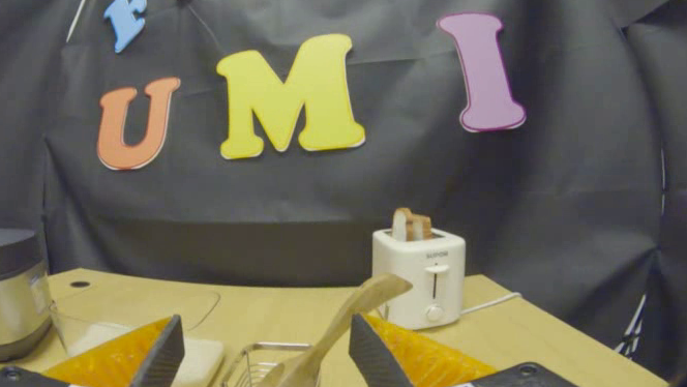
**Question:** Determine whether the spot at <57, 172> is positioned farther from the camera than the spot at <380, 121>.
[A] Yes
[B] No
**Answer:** A

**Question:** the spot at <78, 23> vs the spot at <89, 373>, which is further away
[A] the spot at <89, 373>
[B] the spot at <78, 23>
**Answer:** B

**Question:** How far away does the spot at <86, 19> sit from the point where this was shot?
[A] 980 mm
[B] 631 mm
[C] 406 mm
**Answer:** A

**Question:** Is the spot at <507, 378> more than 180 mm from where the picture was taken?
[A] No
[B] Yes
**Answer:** A

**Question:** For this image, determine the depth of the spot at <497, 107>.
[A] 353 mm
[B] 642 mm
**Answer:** B

